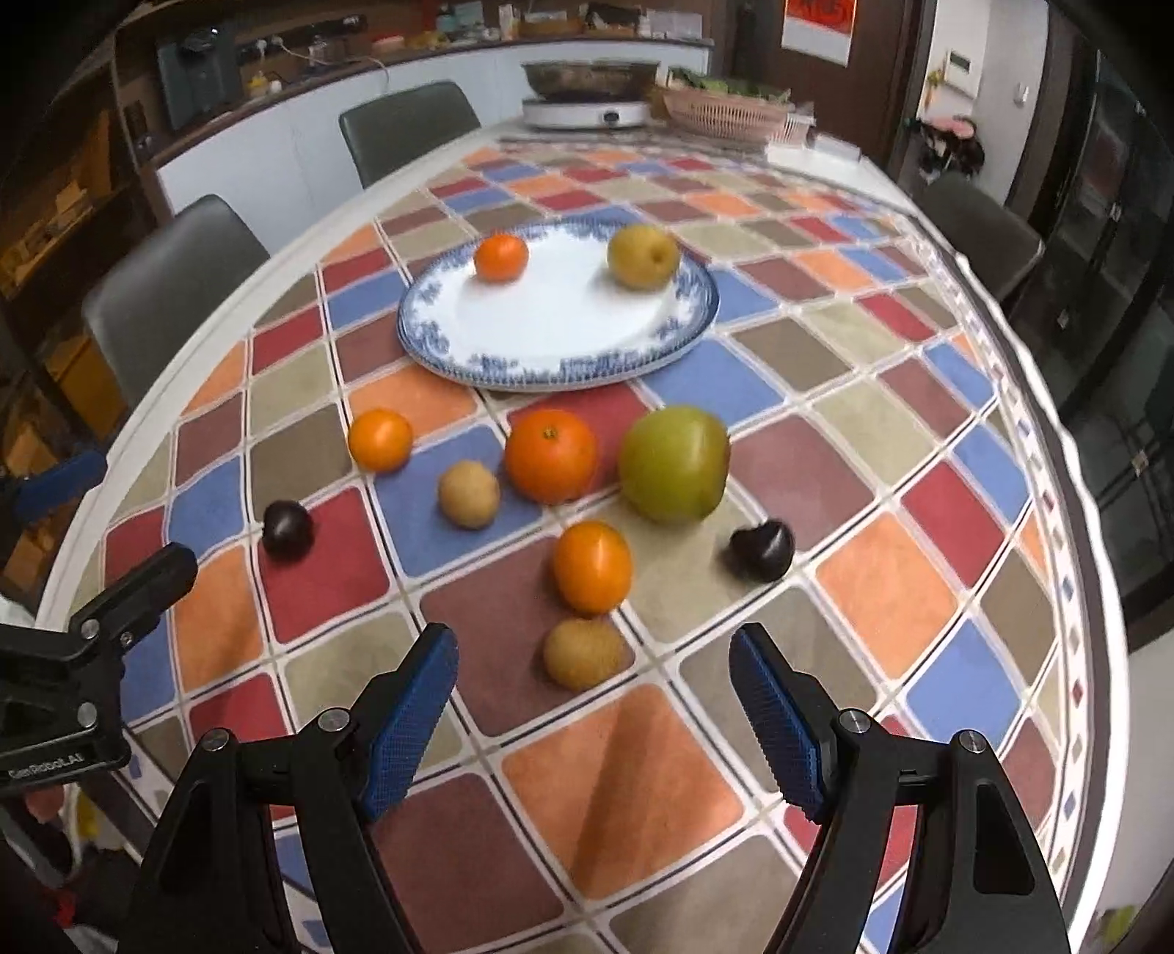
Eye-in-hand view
Question: Suppose someone insists the green apple is not closer to the camera than the yellow pear. Are they wrong or right?
Answer: wrong

Question: Is `depth(the green apple) - depth(the yellow pear)` positive or negative?
Answer: negative

